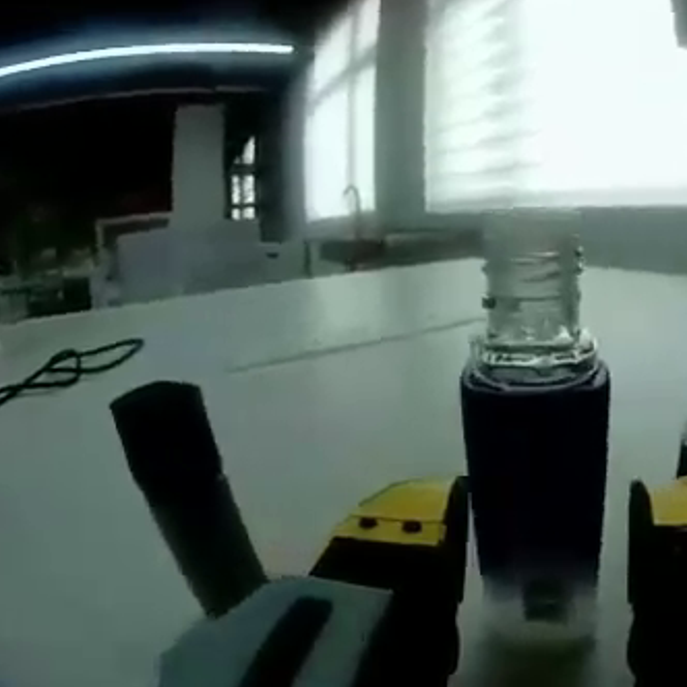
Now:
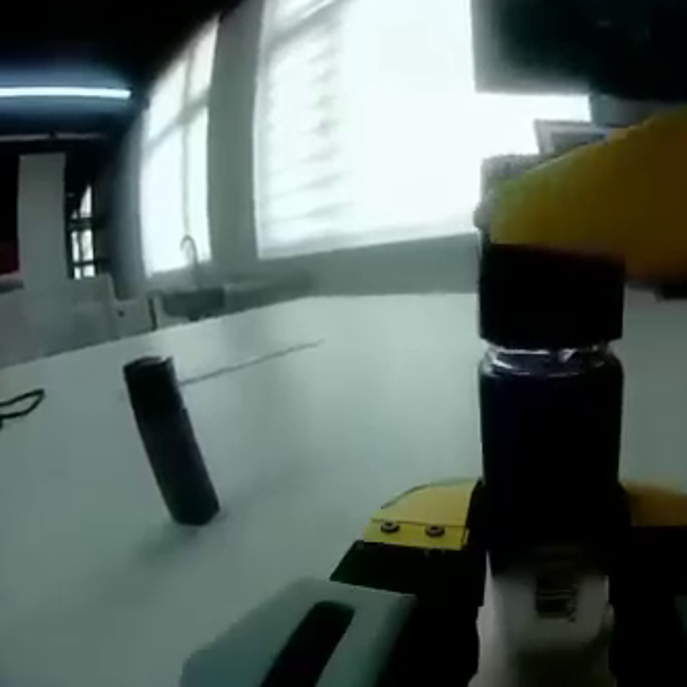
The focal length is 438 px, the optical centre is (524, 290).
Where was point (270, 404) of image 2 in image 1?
[404, 413]
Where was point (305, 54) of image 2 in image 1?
[476, 10]
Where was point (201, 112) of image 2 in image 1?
[369, 67]
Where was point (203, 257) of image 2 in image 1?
[367, 207]
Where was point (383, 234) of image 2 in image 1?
[563, 198]
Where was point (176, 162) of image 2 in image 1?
[343, 114]
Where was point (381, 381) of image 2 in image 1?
hidden
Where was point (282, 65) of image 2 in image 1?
[452, 21]
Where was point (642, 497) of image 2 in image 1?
on the gripper
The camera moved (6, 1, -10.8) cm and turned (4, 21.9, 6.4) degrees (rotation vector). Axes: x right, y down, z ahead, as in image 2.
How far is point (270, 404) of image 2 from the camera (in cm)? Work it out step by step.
Match in image 1: (404, 413)
Lens distortion: too large to triangulate
Depth: about 32.0 cm
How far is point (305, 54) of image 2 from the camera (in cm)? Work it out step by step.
Match in image 1: (476, 10)
Lens distortion: too large to triangulate
Depth: about 172.3 cm
